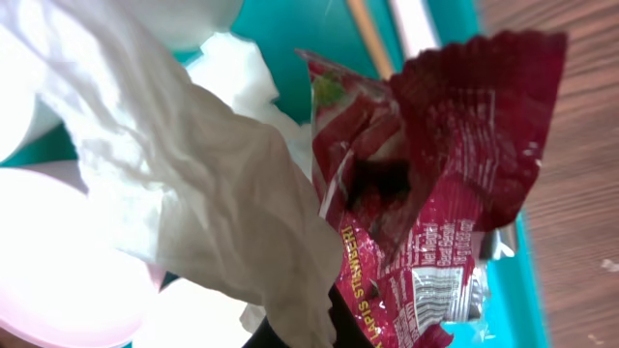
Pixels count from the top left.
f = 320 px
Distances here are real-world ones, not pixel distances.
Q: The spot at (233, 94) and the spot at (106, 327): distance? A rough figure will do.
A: 0.17 m
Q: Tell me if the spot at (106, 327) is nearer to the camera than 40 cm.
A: yes
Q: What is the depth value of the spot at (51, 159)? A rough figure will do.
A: 0.19 m
